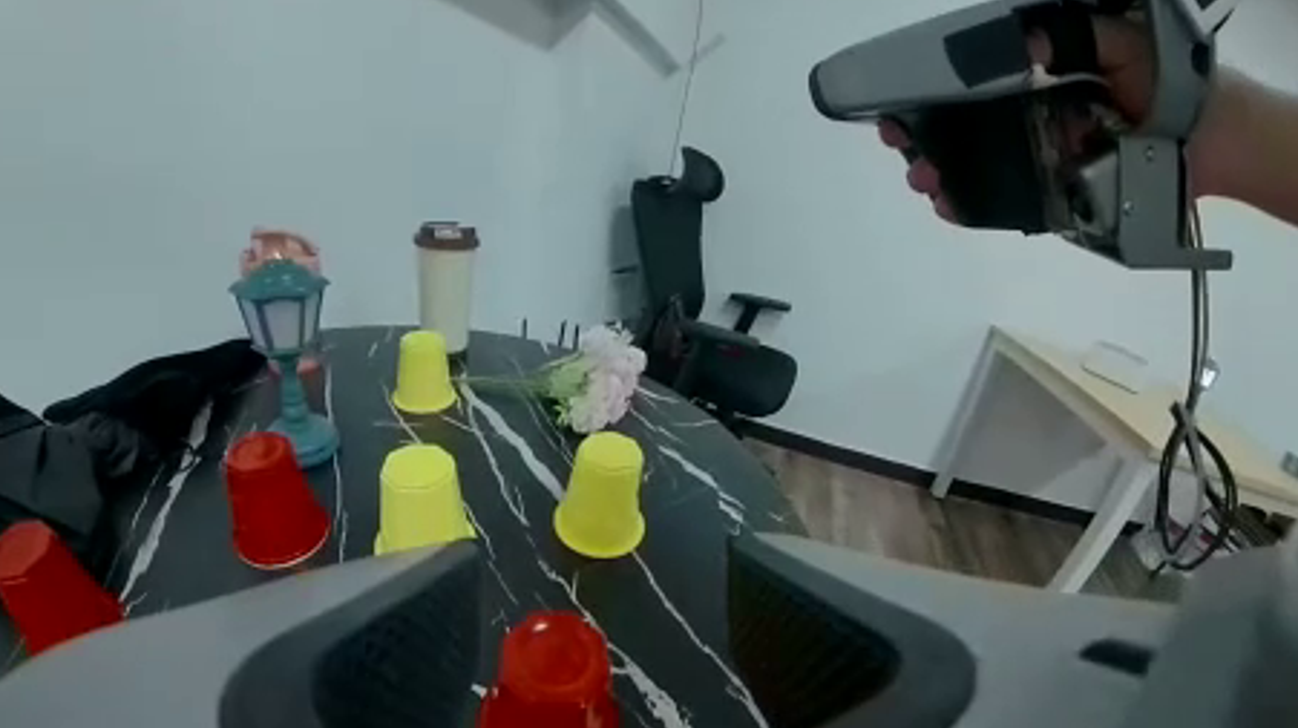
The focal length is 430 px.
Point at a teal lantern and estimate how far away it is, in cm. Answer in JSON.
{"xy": [280, 294], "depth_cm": 29.5}
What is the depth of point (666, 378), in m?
1.450
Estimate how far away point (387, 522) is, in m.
0.260
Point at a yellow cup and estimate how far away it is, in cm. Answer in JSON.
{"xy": [600, 522], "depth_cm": 30.8}
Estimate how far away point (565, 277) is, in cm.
126.6
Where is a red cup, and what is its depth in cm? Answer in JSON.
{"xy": [280, 522], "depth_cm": 24.4}
